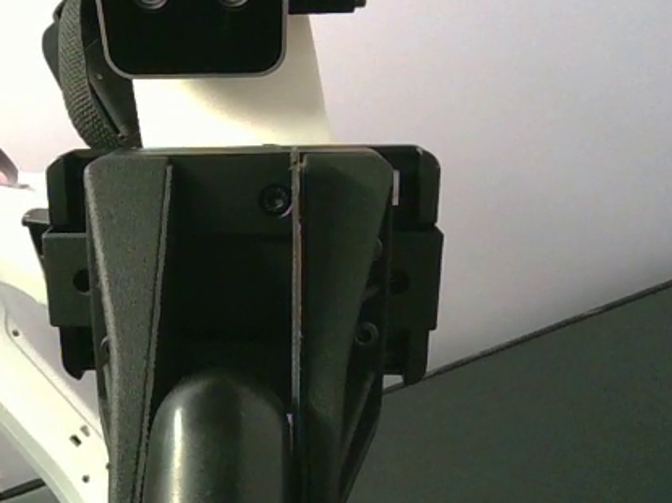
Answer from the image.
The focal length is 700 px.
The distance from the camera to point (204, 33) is 157 millimetres.
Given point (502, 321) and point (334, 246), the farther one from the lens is point (502, 321).
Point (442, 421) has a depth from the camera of 712 millimetres.
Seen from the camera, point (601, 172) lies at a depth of 822 millimetres.
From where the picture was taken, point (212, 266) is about 166 millimetres away.
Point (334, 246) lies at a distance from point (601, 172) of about 741 millimetres.
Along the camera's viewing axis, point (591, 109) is 796 millimetres out.
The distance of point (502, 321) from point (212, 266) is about 717 millimetres.
